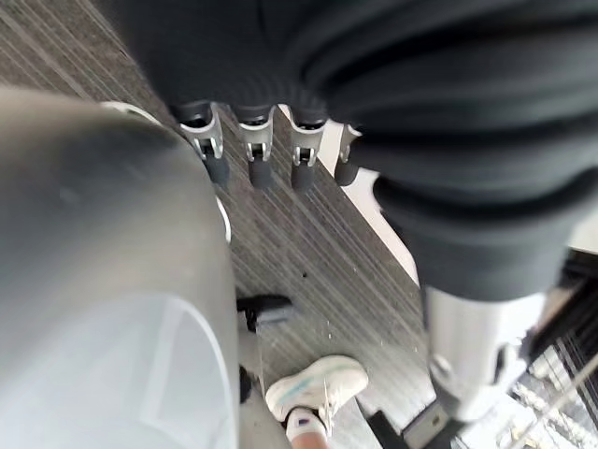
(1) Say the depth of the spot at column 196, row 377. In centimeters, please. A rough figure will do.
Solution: That's 9 cm.
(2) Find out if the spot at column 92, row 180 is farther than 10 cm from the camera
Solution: No
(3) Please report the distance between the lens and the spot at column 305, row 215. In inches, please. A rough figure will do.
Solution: 27 in.
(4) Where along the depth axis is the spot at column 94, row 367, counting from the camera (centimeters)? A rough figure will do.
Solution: The depth is 6 cm.
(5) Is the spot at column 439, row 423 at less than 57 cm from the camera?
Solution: Yes
